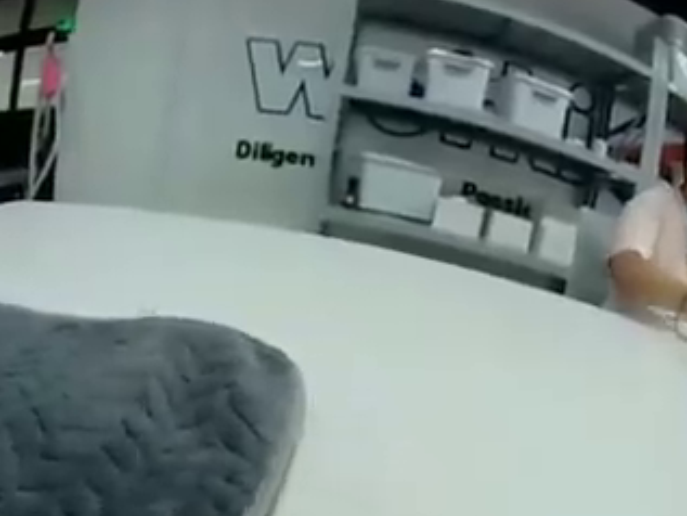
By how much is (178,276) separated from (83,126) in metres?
2.472

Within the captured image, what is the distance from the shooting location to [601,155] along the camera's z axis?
2.151m

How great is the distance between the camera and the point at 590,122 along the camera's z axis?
2.466m

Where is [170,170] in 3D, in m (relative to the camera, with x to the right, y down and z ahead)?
(-0.994, -0.553, 2.558)

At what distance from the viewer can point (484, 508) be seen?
21.4 cm

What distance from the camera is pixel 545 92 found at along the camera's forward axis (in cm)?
185.9

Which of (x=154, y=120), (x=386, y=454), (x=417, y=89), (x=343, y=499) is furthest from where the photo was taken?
(x=154, y=120)

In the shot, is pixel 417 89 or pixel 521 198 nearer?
pixel 417 89

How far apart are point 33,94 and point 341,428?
3.888m

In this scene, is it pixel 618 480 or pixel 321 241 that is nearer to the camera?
pixel 618 480

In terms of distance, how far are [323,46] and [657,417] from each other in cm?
252.3

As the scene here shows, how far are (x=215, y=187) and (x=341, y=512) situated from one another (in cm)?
258.7

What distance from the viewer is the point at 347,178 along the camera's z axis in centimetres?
232.5

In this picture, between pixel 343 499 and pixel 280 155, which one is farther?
pixel 280 155

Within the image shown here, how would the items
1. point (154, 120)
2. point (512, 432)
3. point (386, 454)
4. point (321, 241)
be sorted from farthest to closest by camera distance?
point (154, 120), point (321, 241), point (512, 432), point (386, 454)

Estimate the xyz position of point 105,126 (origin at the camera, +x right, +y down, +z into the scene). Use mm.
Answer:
(-1373, -860, 2430)

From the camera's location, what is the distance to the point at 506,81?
196.9 centimetres

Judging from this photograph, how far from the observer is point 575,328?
2.273 feet

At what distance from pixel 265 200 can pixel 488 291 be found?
200.3 centimetres

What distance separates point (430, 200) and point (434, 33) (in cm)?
103.6

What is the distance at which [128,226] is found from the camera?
79.6 cm

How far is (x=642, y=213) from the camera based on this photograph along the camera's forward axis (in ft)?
3.508

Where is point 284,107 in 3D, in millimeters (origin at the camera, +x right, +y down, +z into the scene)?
(-305, -877, 2537)
